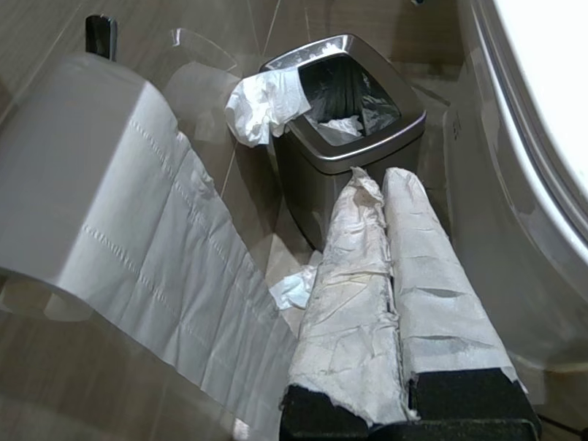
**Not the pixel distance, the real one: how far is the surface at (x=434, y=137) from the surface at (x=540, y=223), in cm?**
The distance from the surface at (x=434, y=137) to the surface at (x=540, y=223) is 61.8 cm.

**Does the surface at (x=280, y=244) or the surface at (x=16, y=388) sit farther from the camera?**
In terms of distance to the camera, between the surface at (x=280, y=244) and the surface at (x=16, y=388) the larger belongs to the surface at (x=280, y=244).

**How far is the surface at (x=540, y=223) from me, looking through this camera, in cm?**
The distance from the camera to the surface at (x=540, y=223) is 38.5 cm.

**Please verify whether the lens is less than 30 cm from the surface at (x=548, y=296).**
No.

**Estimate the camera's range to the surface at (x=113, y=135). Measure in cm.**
The surface at (x=113, y=135) has a depth from the camera of 19.5 cm.

